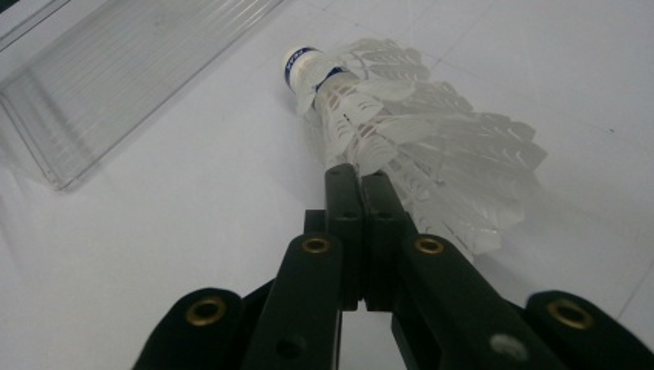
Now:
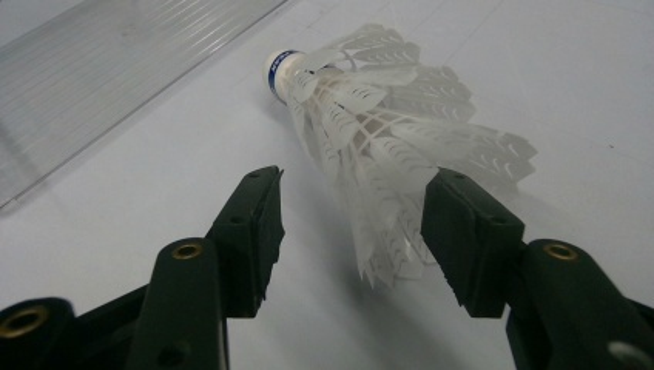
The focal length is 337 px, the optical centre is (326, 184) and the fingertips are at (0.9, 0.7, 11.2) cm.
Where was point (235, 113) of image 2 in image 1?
[254, 99]
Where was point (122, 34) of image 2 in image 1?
[155, 24]
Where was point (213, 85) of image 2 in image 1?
[235, 72]
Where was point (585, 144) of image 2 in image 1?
[586, 128]
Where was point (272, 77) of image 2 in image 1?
[287, 74]
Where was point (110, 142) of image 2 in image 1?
[149, 127]
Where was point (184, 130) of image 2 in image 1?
[210, 115]
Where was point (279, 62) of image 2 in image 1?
[294, 61]
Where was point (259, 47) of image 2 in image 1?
[278, 32]
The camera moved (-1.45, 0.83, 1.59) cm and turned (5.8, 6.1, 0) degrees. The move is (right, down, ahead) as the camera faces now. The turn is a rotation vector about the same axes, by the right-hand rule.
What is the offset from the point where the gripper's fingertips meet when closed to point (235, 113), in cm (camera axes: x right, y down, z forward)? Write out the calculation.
Match in image 1: (254, 99)
Lens distortion: small
With the camera's turn undone = (254, 99) rotated by (-5.8, -6.1, 0) degrees = (217, 133)
Shift in y = 133 − 113 = 20 px
Pixels from centre = 133 − 184 = -51 px
Depth = (focal length × move down − pixels from centre × move ahead) ÷ shift = (337 × 0.83 − (-51) × 1.59) ÷ 20 = (279.71 − (-81.09)) ÷ 20 = 360.8 ÷ 20 = 18.0 cm
Right of the camera = (x − centre x) × depth ÷ focal length = (235 − 326) × 18.0 ÷ 337 = -4.9 cm
Down from the camera = (y − centre y) × depth ÷ focal length = (113 − 184) × 18.0 ÷ 337 = -3.8 cm
From the fingertips = (right, down, depth) − fingertips = (-4.9, -3.8, 18.0) − (0.9, 0.7, 11.2) = (-5.8, -4.5, 6.8) cm
If I closed now, would that point be between the fingertips? no
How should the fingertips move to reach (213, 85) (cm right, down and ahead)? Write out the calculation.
Match in image 1: (235, 72)
Lens distortion: small
With the camera's turn undone = (235, 72) rotated by (-5.8, -6.1, 0) degrees = (198, 106)
Shift in y = 106 − 85 = 21 px
Pixels from centre = 106 − 184 = -78 px
Depth = (focal length × move down − pixels from centre × move ahead) ÷ shift = (337 × 0.83 − (-78) × 1.59) ÷ 21 = (279.71 − (-124.02)) ÷ 21 = 403.73 ÷ 21 = 19.2 cm
Right of the camera = (x − centre x) × depth ÷ focal length = (213 − 326) × 19.2 ÷ 337 = -6.4 cm
Down from the camera = (y − centre y) × depth ÷ focal length = (85 − 184) × 19.2 ÷ 337 = -5.6 cm
From the fingertips = (right, down, depth) − fingertips = (-6.4, -5.6, 19.2) − (0.9, 0.7, 11.2) = (-7.3, -6.3, 8.0) cm
If I closed now, would that point be between the fingertips? no
